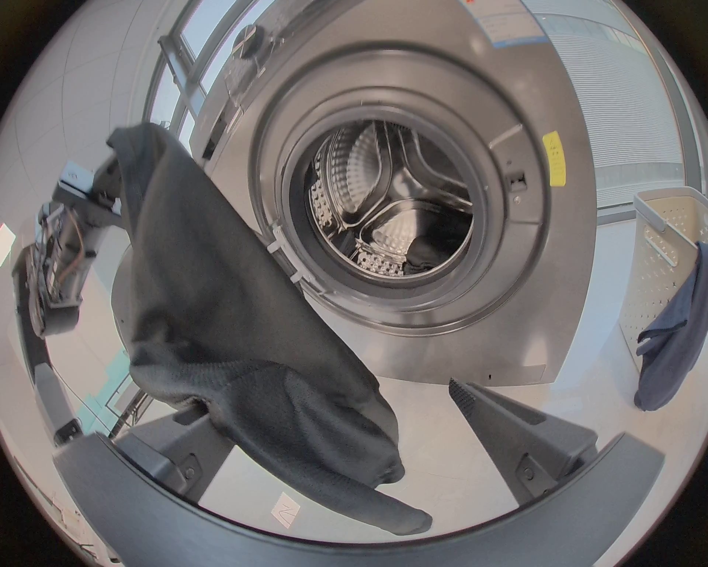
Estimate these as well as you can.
1. What is the distance between the camera and point (282, 128) (centimeters)?
22.0 centimetres
2. Would point (425, 337) be farther from the viewpoint than point (450, 275)?
yes
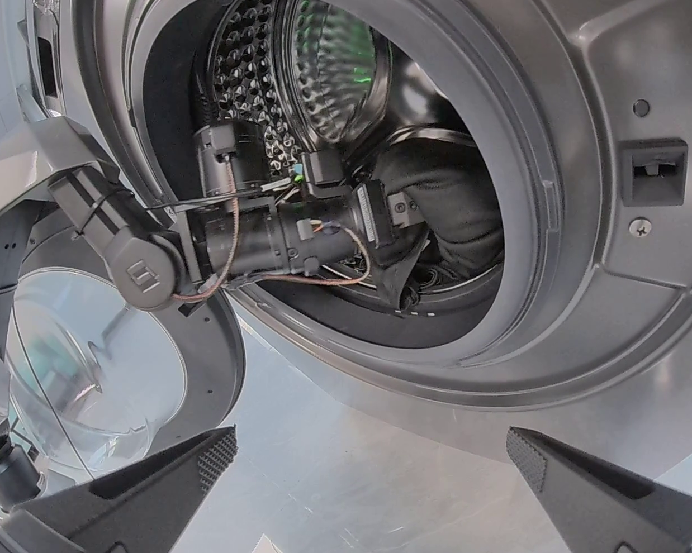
3. What is the distance between the camera and point (151, 117) (centimeters)?
18.4 centimetres
4. Would point (283, 32) be farther from the viewpoint than point (548, 84)?
yes
